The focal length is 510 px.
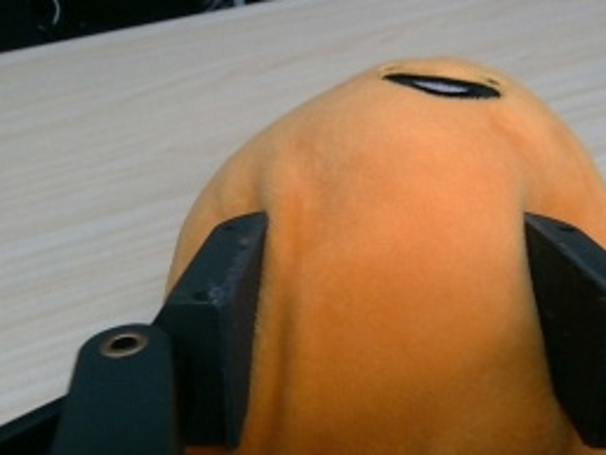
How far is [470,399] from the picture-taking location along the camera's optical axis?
8.1 cm

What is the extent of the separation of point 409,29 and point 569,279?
341 mm

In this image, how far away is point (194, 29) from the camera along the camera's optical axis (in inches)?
16.09

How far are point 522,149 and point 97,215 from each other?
21.0 cm

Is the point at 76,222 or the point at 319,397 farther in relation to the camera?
the point at 76,222

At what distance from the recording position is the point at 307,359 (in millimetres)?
84

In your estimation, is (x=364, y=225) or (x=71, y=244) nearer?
(x=364, y=225)

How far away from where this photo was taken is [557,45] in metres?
0.339

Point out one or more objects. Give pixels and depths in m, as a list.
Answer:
- orange plush toy [402, 277]: 0.086 m

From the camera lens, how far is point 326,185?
0.322ft

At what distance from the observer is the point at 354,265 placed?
0.088 meters

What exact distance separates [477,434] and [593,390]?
2.0cm

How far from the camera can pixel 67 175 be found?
28.4 centimetres

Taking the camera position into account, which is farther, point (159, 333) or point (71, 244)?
point (71, 244)

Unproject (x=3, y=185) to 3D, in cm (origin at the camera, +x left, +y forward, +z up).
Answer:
(15.8, 28.4, 2.3)

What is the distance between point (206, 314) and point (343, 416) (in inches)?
1.18

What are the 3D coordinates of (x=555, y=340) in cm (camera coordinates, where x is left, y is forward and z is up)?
(-4.1, 8.0, -1.8)

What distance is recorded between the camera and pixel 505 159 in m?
0.103
